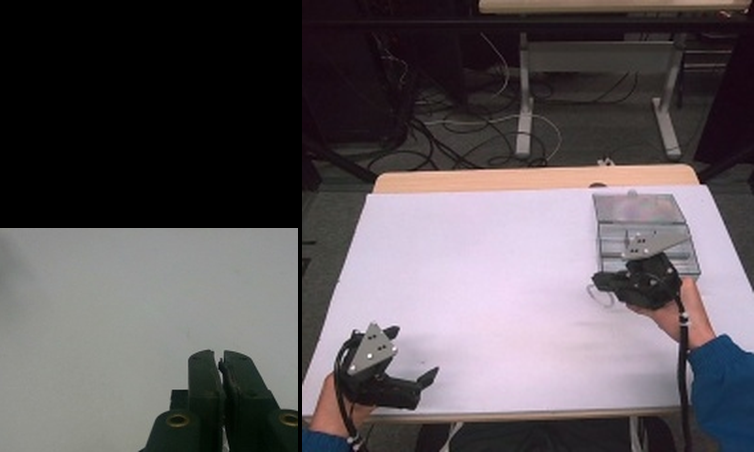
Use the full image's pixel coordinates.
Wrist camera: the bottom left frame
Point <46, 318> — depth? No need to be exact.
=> 31 cm.
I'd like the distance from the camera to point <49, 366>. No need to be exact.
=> 27 cm.
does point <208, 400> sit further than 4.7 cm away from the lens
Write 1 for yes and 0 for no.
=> 1
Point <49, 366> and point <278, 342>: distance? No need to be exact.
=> 21 cm.
